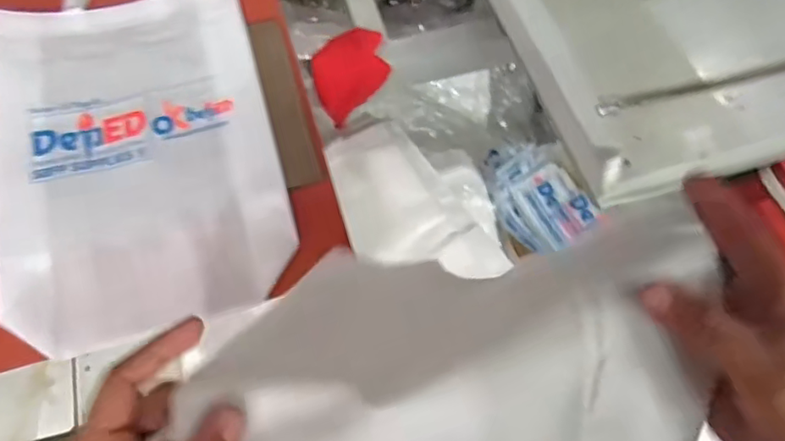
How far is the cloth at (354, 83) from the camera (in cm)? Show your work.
Endpoints: (383, 36), (319, 102)
Actual span ≈ 13.1 cm
Apparent span = √((383 - 319)² + (102 - 36)²) = 92 px
Focal length ≈ 560 px
Distance = focal length × actual span / apparent span = 560 × 13.1 / 92 = 79.7 cm
